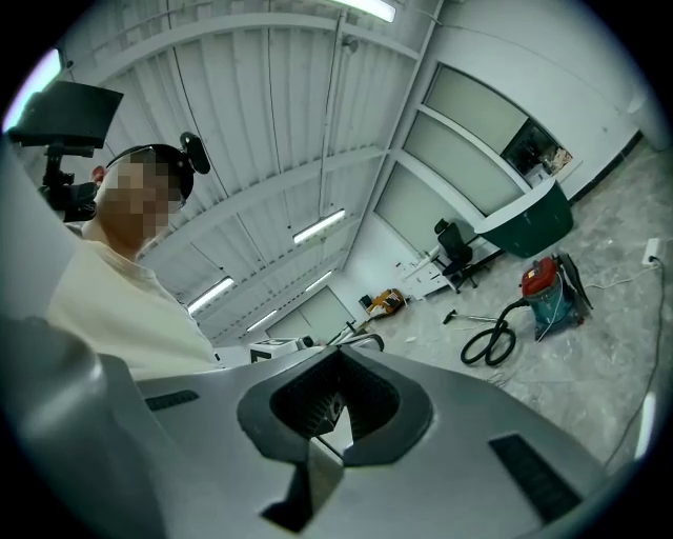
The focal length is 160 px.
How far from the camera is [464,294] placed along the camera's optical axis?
2118mm

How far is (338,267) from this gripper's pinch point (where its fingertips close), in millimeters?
5142

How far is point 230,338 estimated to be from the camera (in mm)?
4260

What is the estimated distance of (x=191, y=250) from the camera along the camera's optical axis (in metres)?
1.66

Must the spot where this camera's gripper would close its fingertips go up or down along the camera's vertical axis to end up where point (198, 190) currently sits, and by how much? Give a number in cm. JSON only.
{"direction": "up", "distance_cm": 87.8}

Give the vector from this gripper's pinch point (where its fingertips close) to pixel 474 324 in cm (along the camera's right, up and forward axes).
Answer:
(150.3, -54.0, 125.3)

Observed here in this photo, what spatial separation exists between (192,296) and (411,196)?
15.033 ft

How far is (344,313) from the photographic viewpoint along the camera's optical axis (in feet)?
16.57

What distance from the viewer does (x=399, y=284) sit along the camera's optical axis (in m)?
4.63

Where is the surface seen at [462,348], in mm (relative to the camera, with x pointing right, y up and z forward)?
(1237, -779, 1239)

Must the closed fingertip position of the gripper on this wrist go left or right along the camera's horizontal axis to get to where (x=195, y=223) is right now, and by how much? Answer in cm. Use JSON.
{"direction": "left", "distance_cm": 158.3}

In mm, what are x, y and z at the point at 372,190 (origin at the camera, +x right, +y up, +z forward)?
(838, 1870, 3441)

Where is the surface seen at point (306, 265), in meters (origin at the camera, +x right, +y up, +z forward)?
(-0.872, 0.124, 4.522)

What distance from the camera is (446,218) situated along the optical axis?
260.7 cm

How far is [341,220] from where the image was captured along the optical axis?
3.94 metres

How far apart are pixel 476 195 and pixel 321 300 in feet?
15.34

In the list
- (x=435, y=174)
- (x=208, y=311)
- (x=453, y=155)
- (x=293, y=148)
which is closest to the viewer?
(x=293, y=148)

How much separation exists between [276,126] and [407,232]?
10.936ft

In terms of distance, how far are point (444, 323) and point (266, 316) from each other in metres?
4.41

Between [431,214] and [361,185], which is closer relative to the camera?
[431,214]

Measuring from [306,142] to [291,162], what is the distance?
0.31 m

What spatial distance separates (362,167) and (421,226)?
5.773 feet

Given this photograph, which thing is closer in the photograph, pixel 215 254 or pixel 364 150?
pixel 215 254

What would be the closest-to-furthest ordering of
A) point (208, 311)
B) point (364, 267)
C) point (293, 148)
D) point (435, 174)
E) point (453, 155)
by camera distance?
point (293, 148) → point (453, 155) → point (435, 174) → point (208, 311) → point (364, 267)

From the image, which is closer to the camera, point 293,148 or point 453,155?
point 293,148

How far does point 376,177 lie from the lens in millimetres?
2995

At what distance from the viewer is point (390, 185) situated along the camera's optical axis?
3.19 meters
